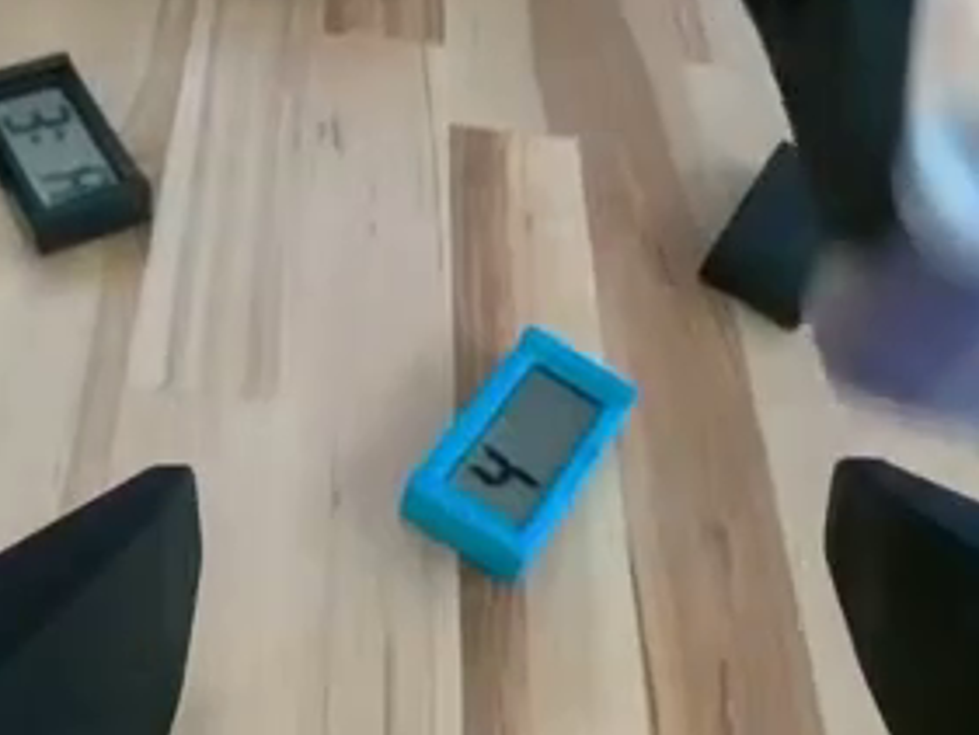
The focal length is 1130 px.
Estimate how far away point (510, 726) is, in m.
0.260
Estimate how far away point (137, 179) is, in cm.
32.4
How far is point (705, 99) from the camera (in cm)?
40.8
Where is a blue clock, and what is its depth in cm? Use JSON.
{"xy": [496, 482], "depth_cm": 28.3}
